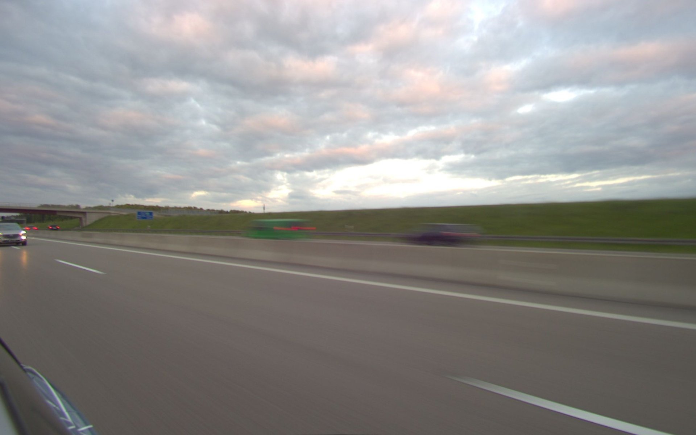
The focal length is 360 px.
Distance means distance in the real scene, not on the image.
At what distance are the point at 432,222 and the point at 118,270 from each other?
92.1 ft

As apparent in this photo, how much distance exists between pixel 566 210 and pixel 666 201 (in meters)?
5.91

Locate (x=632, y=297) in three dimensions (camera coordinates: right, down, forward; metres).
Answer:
(5.05, 1.38, 6.30)

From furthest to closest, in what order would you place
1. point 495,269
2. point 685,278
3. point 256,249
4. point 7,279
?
point 256,249
point 7,279
point 495,269
point 685,278

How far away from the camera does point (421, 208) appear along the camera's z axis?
1502 inches

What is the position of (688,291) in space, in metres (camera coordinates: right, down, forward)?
(5.65, 1.19, 5.90)

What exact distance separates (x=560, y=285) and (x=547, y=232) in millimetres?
22807

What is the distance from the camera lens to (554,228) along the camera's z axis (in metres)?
27.2

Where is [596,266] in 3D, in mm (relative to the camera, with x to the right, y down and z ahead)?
(4759, 912, 6790)

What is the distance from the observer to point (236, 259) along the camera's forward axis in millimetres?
14703

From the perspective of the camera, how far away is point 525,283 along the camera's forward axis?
293 inches

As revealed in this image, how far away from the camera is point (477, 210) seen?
33.6 meters

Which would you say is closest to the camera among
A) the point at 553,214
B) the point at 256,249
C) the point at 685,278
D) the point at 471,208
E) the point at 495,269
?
the point at 685,278

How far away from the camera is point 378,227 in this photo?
1508 inches

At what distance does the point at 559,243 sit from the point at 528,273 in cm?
2127

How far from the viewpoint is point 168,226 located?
76455mm

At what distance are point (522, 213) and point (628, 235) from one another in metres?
7.60

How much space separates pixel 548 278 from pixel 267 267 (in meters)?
8.04

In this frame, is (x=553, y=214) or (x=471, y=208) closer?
(x=553, y=214)

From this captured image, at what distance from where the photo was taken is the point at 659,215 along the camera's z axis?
24.1 meters

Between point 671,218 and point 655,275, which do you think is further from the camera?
point 671,218

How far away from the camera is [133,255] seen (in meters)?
18.4

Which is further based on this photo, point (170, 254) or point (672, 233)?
point (672, 233)
